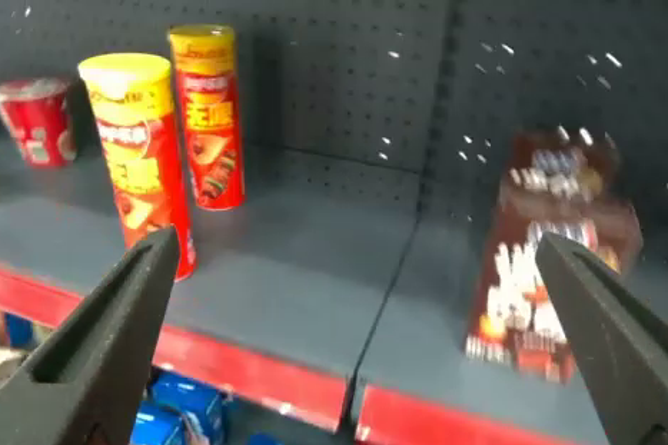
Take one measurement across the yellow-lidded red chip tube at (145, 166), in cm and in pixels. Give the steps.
Physical span ≈ 6.2 cm
Opposite edges: (108, 171), (181, 162)
Apparent span = sqrt((181 - 108)^2 + (171 - 162)^2) = 74 px
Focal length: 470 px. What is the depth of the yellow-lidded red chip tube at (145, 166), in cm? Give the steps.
Depth = focal length * physical span / apparent span = 470 * 6.2 / 74 = 39.4 cm
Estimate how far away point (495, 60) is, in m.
0.51
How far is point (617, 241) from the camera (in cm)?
33.3
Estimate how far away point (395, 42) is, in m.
0.54
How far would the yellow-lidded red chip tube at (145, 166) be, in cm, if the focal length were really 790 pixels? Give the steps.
Depth = focal length * physical span / apparent span = 790 * 6.2 / 74 = 66.2 cm
